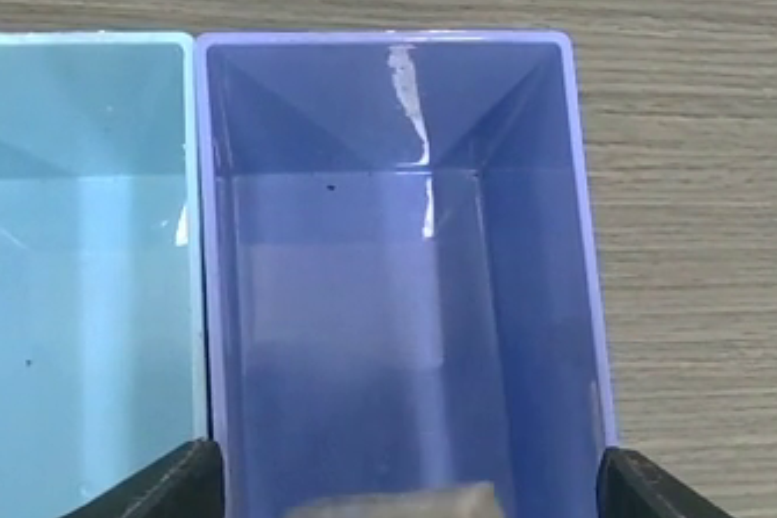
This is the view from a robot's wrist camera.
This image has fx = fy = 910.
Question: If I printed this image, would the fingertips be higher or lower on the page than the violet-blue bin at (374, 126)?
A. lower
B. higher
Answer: A

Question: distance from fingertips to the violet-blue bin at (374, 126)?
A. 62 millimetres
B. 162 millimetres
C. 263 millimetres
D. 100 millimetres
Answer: D

